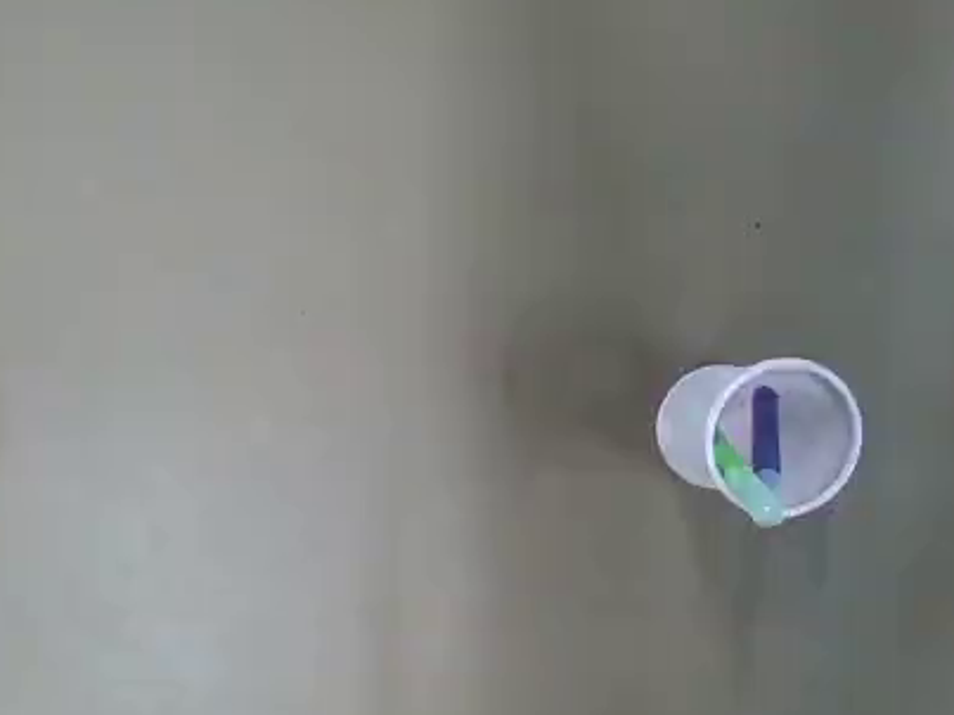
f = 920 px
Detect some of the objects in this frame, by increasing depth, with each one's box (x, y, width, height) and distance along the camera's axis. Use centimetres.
1. green marker: [713, 431, 73, 97]; 52.3 cm
2. white plastic cup: [656, 358, 206, 160]; 54.6 cm
3. blue marker: [750, 386, 31, 102]; 58.7 cm

